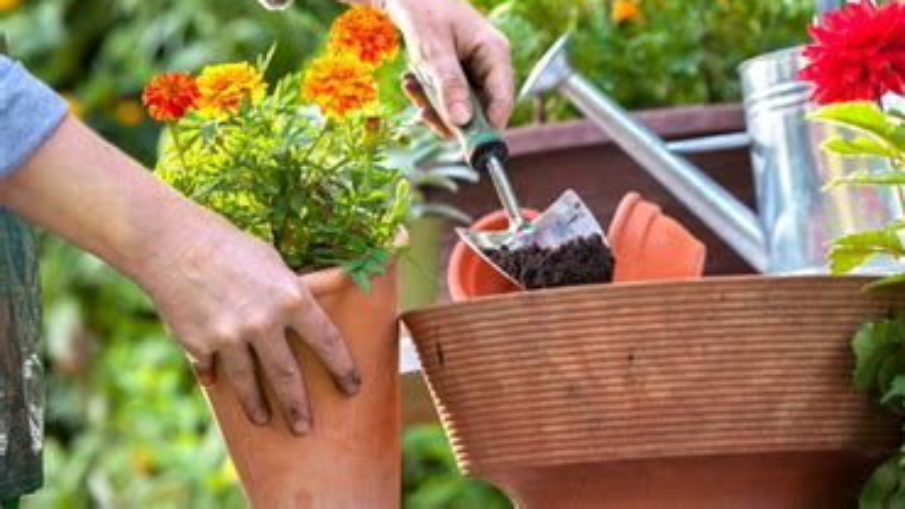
Give the depth of the terracotta pot rim at pixel (642, 285) relative to the camera. In feet, please. A rough figure will do. Answer: Roughly 8 feet
what is distance of the galvanized watering can to the camera
In feet, please. A rough figure will do. Answer: Roughly 11 feet
What distance is pixel (573, 321) from the camera at, in feet? A rough figure will do. Answer: Roughly 8 feet
Is the gap between the camera and pixel (862, 77) smaller than 20 feet? Answer: Yes
Please determine how far apart the galvanized watering can at pixel (769, 143) and the terracotta pot rim at pixel (642, 285) are. In feet, please. A rough figure will do. Answer: Roughly 3 feet
Camera distance of the garden trowel at pixel (536, 238), in feet? A rough figure will do. Answer: Roughly 9 feet
